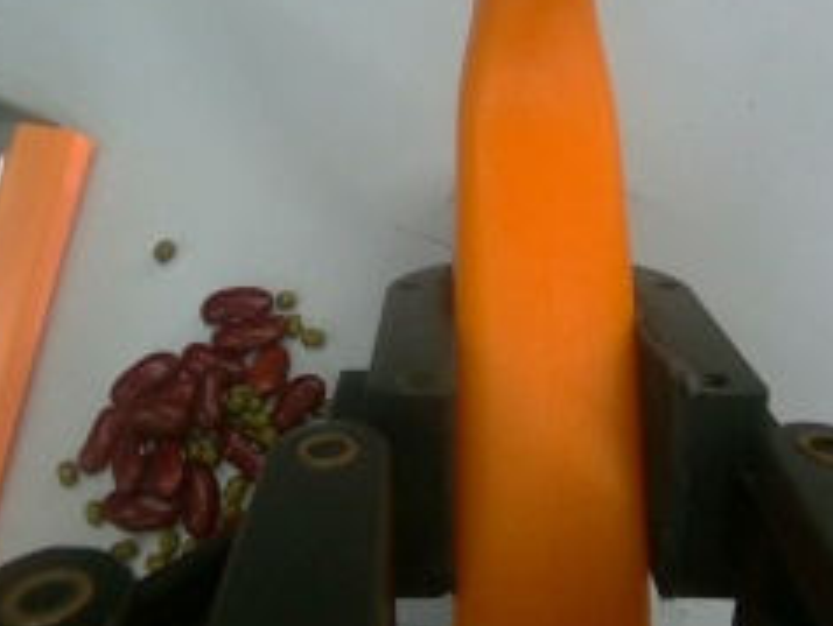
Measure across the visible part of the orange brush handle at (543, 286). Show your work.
Physical span ≈ 2.1 cm
Endpoints: (456, 286), (631, 286)
Span in the image = 631 - 456 = 175 px
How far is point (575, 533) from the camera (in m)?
0.082
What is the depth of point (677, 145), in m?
0.191
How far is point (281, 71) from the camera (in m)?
0.201
